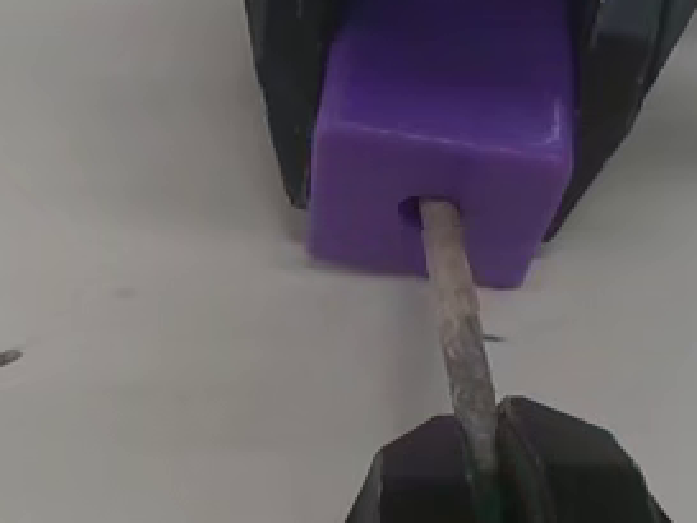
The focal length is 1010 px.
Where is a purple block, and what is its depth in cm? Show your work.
Location: (448, 103)
Endpoints: (322, 101), (569, 140)
Size in pixels = √((569 − 322)² + (140 − 101)²) = 250 px
True size ≈ 2.8 cm
Distance = focal length × true size / size in pixels = 1010 × 2.8 / 250 = 11.3 cm
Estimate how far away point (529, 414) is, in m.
0.088
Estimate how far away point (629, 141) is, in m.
0.145
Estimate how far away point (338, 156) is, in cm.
11.6
